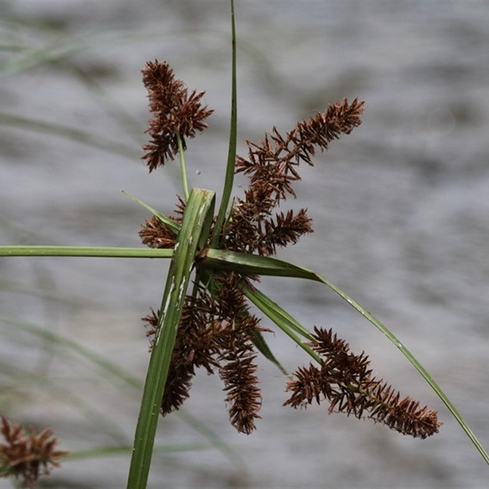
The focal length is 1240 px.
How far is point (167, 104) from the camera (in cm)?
43.8
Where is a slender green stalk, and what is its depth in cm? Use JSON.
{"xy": [183, 167], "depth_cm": 42.5}
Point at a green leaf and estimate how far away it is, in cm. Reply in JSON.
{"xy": [156, 213], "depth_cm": 42.2}
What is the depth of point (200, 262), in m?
0.42
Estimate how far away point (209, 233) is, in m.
0.42
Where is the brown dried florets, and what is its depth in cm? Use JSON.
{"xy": [170, 113], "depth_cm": 43.8}
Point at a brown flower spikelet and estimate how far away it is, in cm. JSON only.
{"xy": [356, 389], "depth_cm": 40.1}
